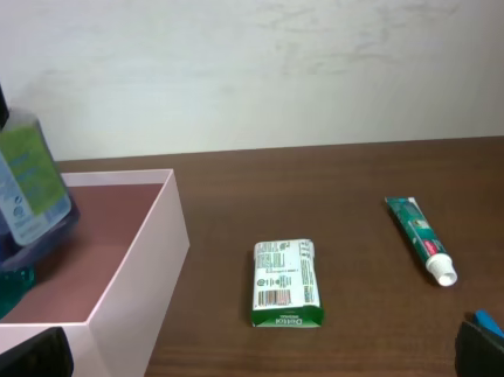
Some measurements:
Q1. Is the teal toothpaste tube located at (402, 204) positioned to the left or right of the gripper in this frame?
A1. Should be right.

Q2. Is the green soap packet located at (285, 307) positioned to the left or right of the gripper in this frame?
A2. Should be right.

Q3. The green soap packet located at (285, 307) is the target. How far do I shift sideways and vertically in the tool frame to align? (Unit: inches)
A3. The in-plane displacement from the gripper axis to the green soap packet located at (285, 307) amounts to 1.0 inches right and 4.7 inches down.

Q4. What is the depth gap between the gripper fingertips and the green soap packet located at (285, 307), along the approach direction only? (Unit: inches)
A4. 6.4 inches or so.

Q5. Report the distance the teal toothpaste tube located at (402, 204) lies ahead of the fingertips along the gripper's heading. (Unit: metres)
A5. Estimated 0.313 metres.

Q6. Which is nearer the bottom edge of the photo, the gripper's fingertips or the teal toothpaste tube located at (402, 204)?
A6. The gripper's fingertips are nearer the bottom of the photo than the teal toothpaste tube located at (402, 204).

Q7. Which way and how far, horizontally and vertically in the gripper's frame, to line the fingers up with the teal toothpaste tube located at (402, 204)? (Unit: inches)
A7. Move the gripper 6.5 inches right and 3.9 inches down.

